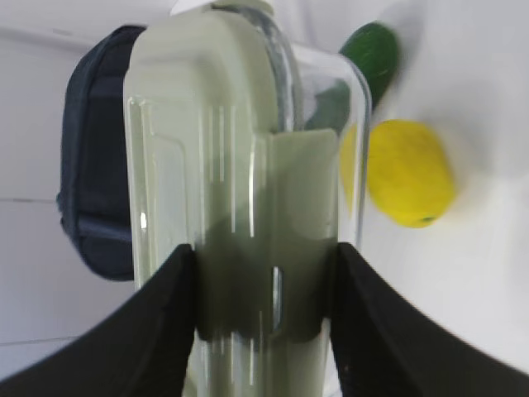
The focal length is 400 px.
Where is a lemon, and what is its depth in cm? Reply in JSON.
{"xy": [410, 179], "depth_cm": 22.1}
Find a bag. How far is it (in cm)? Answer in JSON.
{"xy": [92, 198], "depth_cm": 28.9}
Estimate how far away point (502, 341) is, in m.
0.21
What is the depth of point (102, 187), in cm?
29.2
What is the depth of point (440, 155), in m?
0.22
